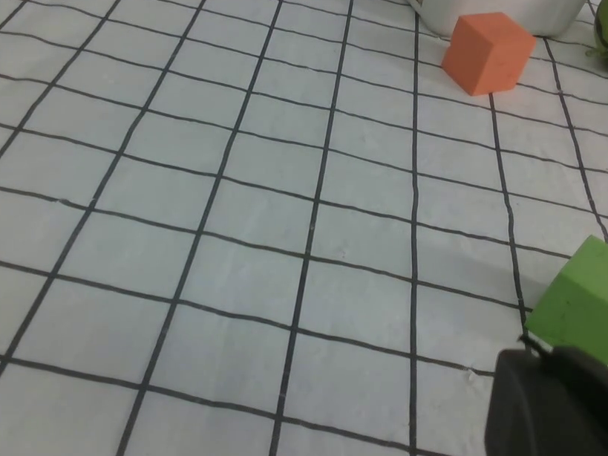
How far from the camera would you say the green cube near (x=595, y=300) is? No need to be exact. 26 cm.
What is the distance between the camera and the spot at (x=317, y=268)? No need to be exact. 29 cm.
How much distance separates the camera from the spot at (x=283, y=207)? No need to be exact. 31 cm.
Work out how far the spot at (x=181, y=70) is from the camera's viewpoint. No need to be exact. 38 cm.
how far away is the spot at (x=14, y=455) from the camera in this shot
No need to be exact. 21 cm.
